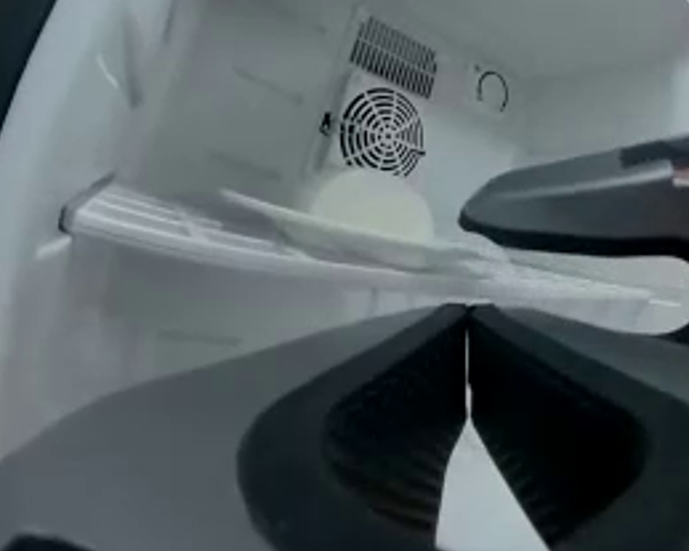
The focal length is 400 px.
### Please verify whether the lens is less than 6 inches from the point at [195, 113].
no

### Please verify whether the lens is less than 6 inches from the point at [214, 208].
no

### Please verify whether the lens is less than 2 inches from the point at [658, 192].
no

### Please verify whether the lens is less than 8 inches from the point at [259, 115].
no

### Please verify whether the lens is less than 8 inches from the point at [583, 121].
no

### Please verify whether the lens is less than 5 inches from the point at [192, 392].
yes

